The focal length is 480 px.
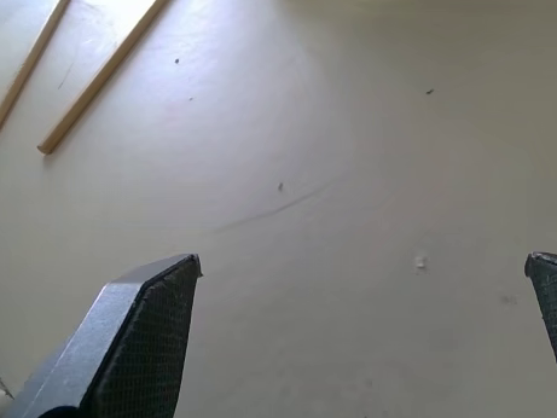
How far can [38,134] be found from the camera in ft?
1.018

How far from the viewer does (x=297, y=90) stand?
0.257 metres

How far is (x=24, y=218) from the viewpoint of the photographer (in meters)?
0.264

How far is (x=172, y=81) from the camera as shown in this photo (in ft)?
0.981

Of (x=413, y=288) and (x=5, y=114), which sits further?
(x=5, y=114)

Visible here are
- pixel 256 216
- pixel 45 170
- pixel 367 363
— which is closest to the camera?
pixel 367 363

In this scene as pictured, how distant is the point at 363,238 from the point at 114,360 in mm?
134

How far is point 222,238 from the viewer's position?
207 millimetres

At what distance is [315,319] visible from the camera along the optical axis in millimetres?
169

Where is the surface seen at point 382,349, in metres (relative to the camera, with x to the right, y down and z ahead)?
(0.035, 0.047, 0.155)

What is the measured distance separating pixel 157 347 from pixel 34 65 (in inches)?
14.25

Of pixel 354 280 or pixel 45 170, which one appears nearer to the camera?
pixel 354 280

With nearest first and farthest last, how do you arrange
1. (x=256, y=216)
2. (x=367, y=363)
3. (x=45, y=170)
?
(x=367, y=363), (x=256, y=216), (x=45, y=170)

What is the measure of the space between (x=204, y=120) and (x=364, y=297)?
144 millimetres

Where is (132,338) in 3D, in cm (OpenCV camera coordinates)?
(-2.1, 1.9, 6.8)

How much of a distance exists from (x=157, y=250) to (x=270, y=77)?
119 millimetres

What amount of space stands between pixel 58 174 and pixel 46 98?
0.086 m

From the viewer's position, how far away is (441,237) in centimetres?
17.5

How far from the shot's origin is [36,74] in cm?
36.0

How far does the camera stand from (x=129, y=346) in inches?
2.65

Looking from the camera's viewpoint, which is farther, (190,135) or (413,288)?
(190,135)

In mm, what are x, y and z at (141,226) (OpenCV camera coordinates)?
(-65, 9, 229)

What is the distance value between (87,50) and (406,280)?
0.300 meters
